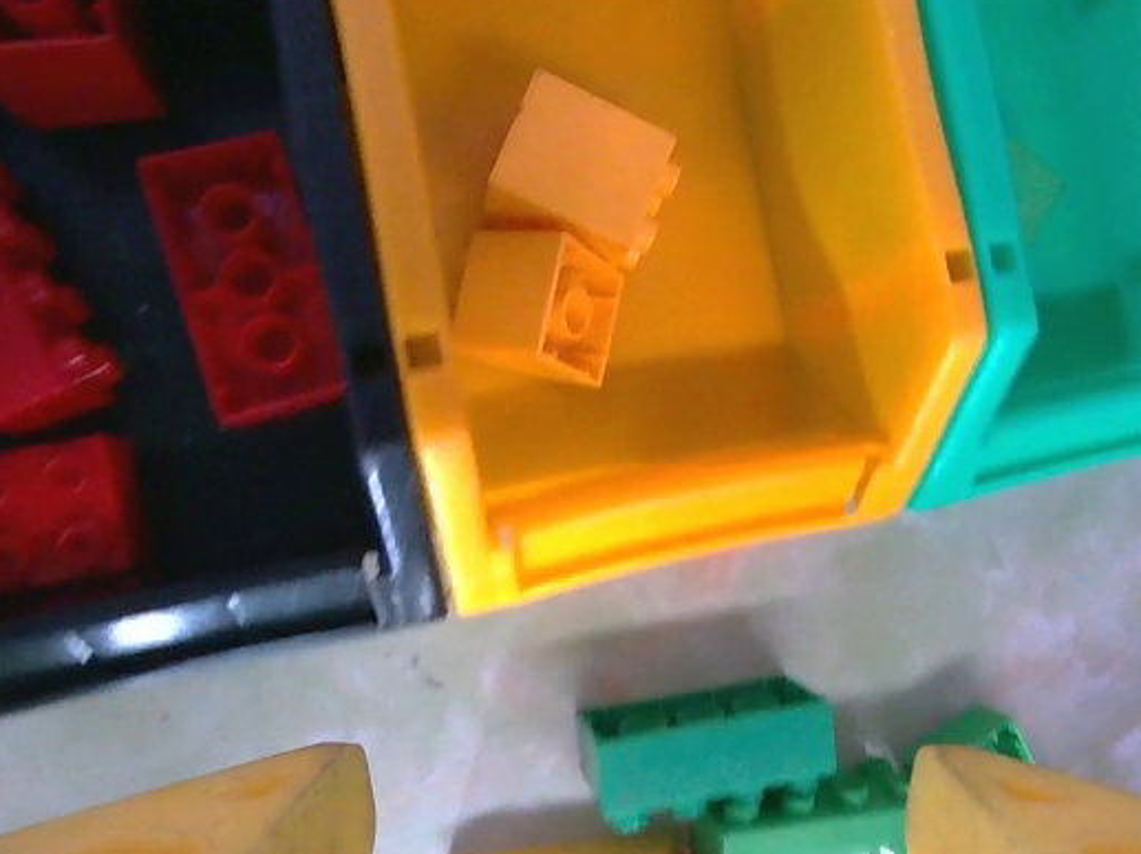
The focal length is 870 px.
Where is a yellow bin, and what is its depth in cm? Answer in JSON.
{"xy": [802, 329], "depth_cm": 24.4}
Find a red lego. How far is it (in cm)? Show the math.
Position in the image: (224, 199)
Edge pixels: (206, 145), (290, 413)
Size in the image = sqrt((290 - 206)^2 + (413 - 145)^2) = 281 px
True size: about 6.5 cm
Depth = focal length * true size / size in the image = 870 * 6.5 / 281 = 20.1 cm
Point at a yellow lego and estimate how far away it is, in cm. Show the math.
Position in the image: (588, 171)
Edge pixels: (564, 228), (613, 107)
Size in the image = sqrt((613 - 564)^2 + (228 - 107)^2) = 131 px
True size: about 3.3 cm
Depth = focal length * true size / size in the image = 870 * 3.3 / 131 = 21.9 cm
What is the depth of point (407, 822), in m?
0.234
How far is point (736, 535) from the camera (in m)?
0.218
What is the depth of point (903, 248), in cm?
19.3
